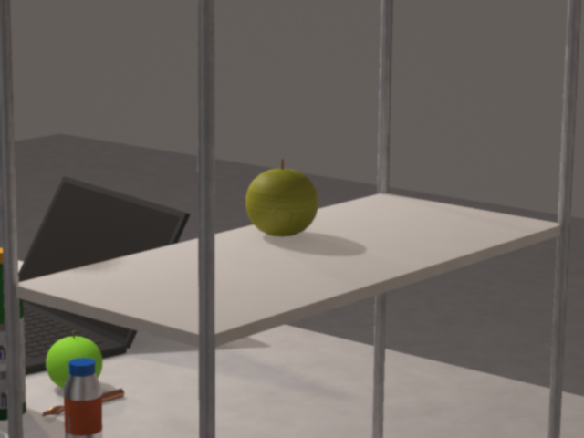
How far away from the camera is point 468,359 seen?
14.566 feet

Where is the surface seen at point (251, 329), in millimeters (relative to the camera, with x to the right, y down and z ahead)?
(-31, 84, 1197)

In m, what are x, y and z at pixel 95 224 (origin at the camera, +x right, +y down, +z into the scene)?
(-0.289, 0.007, 2.312)

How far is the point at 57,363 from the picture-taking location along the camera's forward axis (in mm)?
1972

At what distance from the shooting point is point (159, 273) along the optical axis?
52.66 inches

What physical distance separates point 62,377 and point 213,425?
836 mm

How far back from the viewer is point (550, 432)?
1580 mm

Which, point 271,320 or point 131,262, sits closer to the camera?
point 271,320

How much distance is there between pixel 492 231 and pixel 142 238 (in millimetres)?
819

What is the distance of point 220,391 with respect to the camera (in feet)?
6.563

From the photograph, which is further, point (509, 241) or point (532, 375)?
point (532, 375)

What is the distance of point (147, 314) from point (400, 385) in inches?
34.10

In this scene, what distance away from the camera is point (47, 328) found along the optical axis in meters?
2.224

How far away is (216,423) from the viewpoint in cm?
188.5

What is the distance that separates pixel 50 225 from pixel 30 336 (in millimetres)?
257

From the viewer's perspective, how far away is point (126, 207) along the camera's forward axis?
2274mm

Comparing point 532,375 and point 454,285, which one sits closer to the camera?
point 532,375
